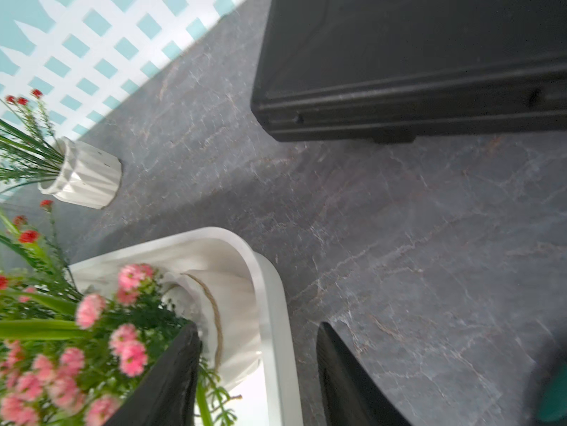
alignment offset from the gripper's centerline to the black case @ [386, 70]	8 cm to the right, 9 cm up.
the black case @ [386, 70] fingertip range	17 cm.
